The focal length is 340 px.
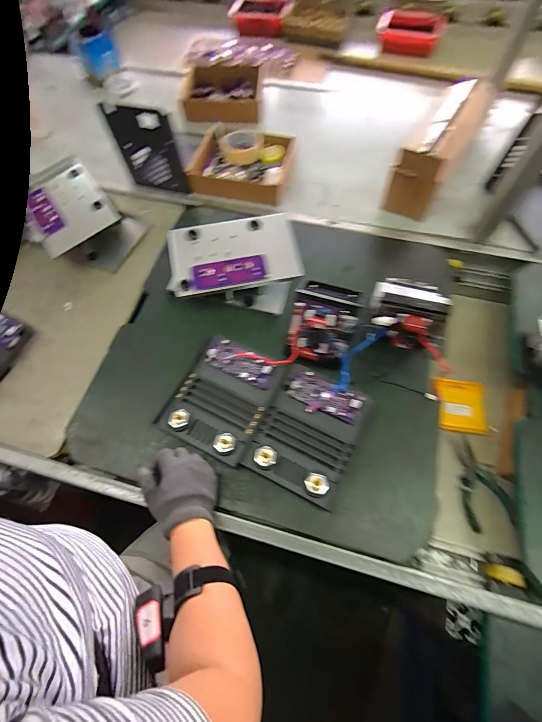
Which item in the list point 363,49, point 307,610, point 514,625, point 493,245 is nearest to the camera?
point 514,625

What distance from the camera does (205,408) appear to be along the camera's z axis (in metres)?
0.561

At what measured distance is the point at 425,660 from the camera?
0.835 meters

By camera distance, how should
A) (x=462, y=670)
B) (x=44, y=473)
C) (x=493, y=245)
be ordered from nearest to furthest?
(x=44, y=473)
(x=493, y=245)
(x=462, y=670)

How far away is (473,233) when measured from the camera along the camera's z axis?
2.349ft

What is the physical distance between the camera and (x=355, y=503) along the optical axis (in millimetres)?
505

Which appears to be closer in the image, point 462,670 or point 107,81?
point 462,670

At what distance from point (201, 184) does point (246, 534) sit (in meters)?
0.741

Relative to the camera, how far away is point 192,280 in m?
0.622

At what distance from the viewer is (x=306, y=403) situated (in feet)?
1.776

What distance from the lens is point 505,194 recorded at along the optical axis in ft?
2.309

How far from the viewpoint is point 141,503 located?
20.46 inches

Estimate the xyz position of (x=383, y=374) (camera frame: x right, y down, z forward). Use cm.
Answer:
(19.0, 2.2, 57.6)

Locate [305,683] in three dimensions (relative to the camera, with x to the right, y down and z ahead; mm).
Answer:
(89, 826, 874)

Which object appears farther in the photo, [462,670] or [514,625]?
[462,670]

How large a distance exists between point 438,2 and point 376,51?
0.283 metres

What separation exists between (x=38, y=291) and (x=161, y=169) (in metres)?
0.386

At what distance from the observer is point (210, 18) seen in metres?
1.480

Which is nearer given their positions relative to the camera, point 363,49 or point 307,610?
point 307,610

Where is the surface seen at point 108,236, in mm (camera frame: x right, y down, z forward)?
(-374, -287, 784)

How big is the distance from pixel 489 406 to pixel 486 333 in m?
0.171

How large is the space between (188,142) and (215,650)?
3.511ft

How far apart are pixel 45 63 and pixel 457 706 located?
2.155 m
